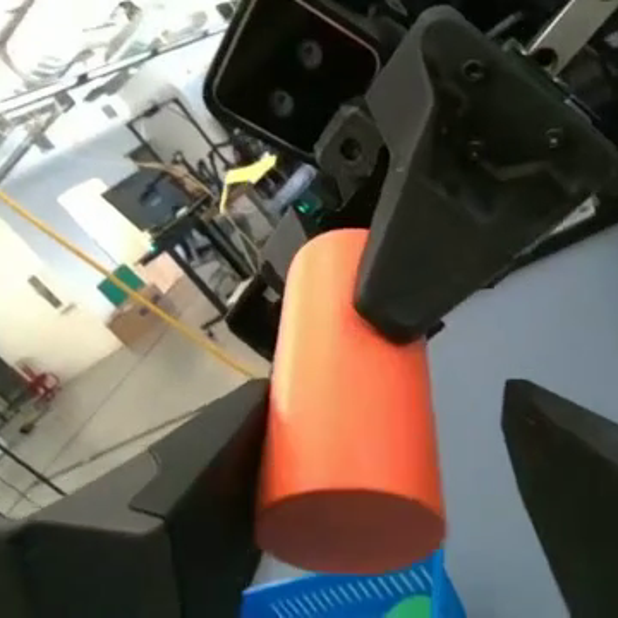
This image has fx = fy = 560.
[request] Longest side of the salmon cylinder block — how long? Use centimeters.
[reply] 6.9
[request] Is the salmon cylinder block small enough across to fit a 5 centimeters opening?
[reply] Yep.
